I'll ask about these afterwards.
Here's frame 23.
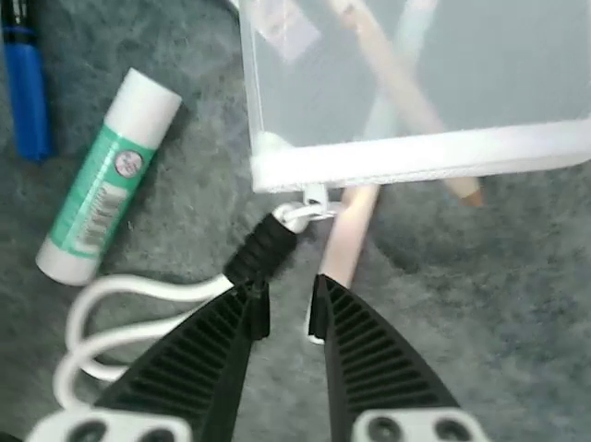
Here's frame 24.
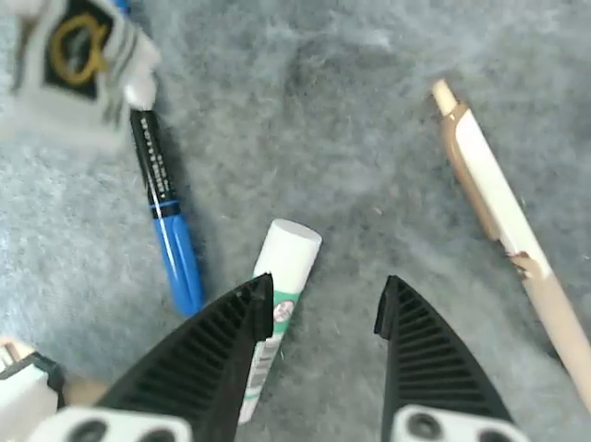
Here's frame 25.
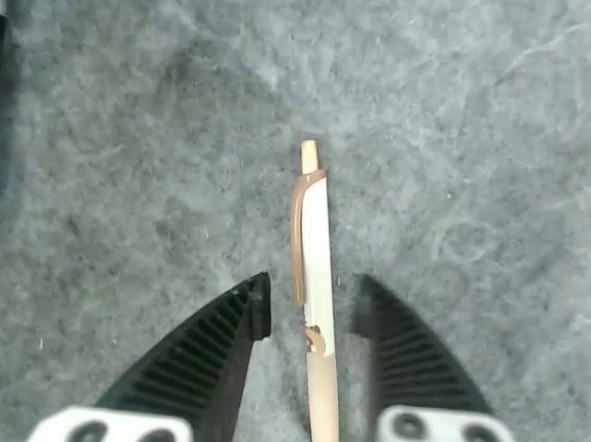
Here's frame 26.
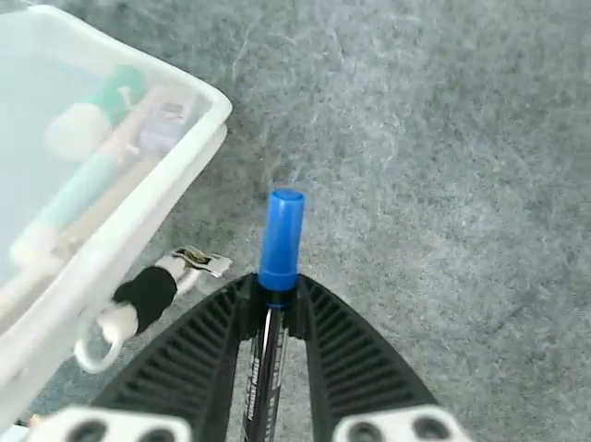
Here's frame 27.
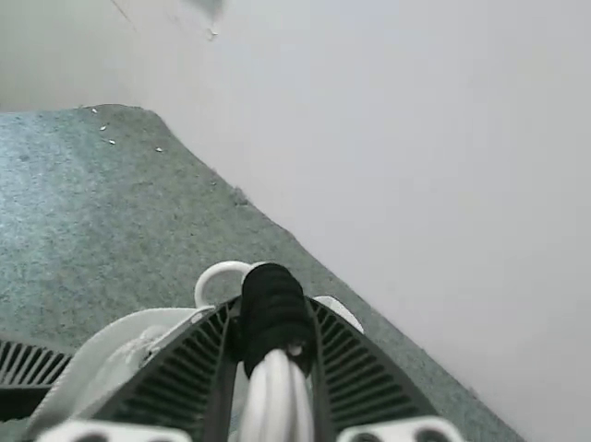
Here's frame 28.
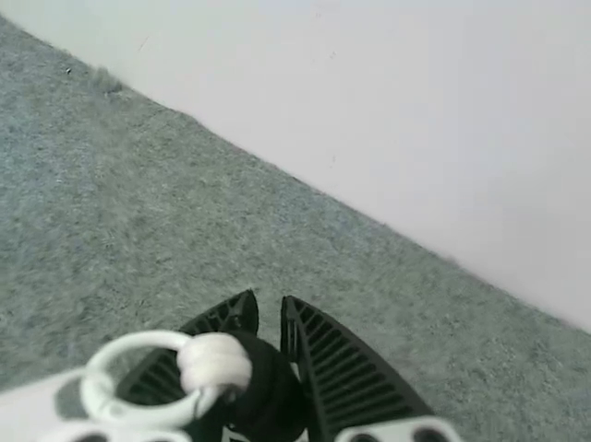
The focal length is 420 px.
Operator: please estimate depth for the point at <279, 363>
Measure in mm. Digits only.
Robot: 109
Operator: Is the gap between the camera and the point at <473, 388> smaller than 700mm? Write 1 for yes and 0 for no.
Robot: 1
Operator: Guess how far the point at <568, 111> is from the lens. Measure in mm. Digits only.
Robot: 273
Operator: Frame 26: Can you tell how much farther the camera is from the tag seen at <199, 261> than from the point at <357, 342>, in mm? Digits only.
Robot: 161
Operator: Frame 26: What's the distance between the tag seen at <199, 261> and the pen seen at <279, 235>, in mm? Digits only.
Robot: 151
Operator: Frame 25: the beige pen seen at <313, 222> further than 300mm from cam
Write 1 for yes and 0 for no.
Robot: 0
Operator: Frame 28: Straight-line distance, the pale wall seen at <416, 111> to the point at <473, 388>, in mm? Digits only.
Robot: 206
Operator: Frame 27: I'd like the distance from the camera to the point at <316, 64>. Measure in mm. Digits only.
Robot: 511
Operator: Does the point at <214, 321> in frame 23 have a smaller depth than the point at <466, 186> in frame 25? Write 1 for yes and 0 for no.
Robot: 1
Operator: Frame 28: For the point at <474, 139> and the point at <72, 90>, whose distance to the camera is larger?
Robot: point at <72, 90>
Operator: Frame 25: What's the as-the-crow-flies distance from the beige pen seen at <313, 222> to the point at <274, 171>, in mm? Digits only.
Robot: 24
